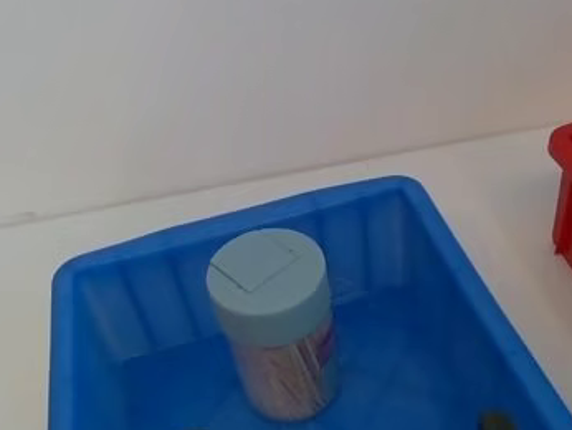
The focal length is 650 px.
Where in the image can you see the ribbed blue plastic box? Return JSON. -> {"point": [124, 329]}
